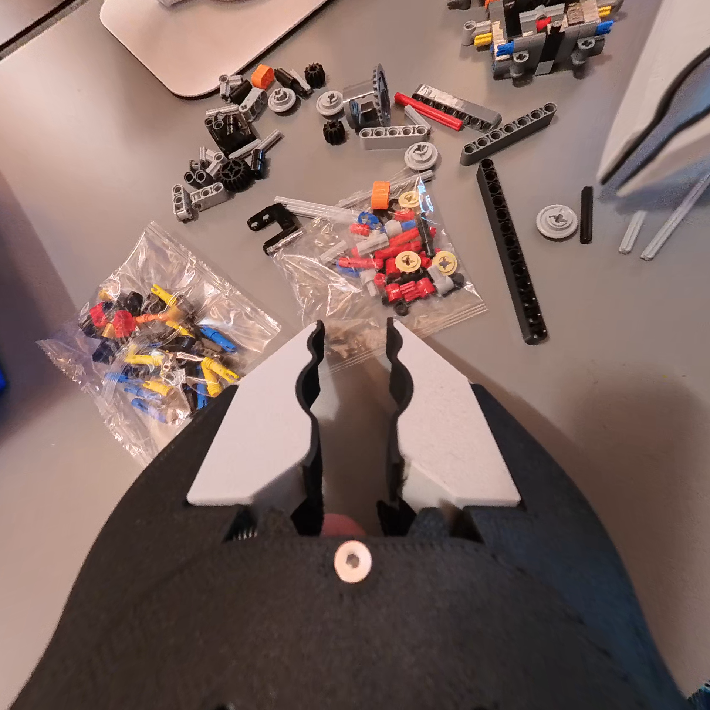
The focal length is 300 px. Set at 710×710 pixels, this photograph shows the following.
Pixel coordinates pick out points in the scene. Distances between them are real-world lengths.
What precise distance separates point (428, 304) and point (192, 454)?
0.123 m

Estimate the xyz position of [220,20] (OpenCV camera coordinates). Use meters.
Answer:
(-0.101, -0.253, 0.225)

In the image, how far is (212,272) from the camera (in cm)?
16.9

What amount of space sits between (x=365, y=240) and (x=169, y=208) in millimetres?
137

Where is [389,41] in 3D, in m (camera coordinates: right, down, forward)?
(0.023, -0.211, 0.201)

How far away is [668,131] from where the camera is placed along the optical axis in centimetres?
15.4

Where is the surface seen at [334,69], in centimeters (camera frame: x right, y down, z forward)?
(-1.4, -19.4, 20.2)

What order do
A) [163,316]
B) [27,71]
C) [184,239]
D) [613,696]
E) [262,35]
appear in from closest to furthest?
1. [613,696]
2. [163,316]
3. [184,239]
4. [262,35]
5. [27,71]

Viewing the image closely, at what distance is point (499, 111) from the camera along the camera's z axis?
17.6 centimetres

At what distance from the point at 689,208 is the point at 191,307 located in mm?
258

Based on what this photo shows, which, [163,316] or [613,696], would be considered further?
[163,316]

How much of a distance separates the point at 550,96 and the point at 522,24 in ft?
0.157

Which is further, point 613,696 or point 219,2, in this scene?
point 219,2

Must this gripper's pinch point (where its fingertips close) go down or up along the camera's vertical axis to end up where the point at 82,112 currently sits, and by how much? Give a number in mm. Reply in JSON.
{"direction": "up", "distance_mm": 170}

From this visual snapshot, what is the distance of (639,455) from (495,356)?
6.9 centimetres

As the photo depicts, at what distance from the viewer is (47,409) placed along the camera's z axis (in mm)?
171

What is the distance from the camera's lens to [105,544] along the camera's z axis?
55 mm

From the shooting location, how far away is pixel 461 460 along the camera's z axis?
7.0 centimetres

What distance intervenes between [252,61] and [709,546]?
36.9 cm

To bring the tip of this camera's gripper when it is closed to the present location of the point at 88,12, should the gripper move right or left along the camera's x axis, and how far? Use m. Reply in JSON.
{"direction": "left", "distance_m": 0.231}

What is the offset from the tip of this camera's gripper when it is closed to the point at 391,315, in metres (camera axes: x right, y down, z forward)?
(0.018, -0.005, 0.002)

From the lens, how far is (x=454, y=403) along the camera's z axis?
8.6 centimetres

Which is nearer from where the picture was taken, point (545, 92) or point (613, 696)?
point (613, 696)

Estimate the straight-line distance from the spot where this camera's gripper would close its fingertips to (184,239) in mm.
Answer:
126

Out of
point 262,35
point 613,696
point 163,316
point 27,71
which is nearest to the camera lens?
point 613,696

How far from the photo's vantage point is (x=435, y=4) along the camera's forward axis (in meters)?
0.203

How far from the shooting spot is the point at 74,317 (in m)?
0.180
